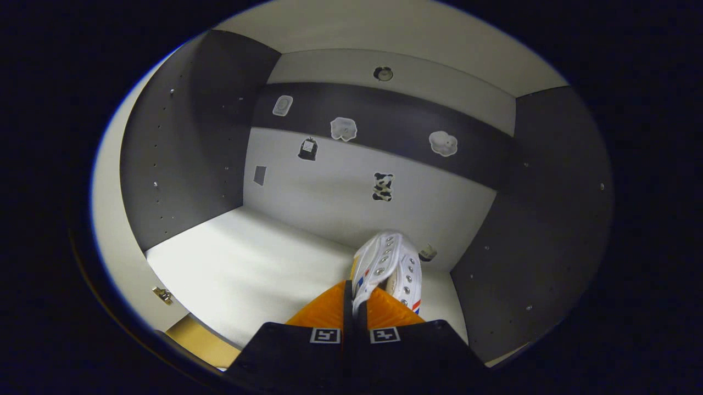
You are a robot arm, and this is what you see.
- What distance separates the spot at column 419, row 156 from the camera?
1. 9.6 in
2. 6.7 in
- 1.
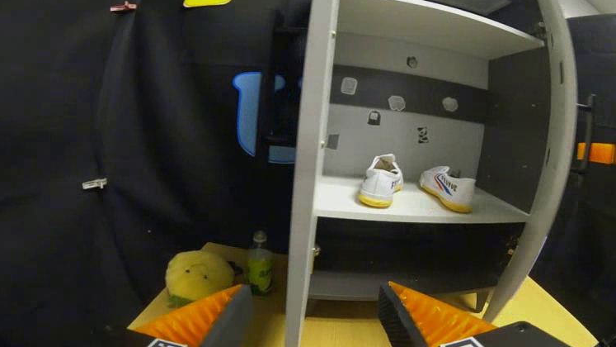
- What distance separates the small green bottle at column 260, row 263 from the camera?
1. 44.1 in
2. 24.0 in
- 2.
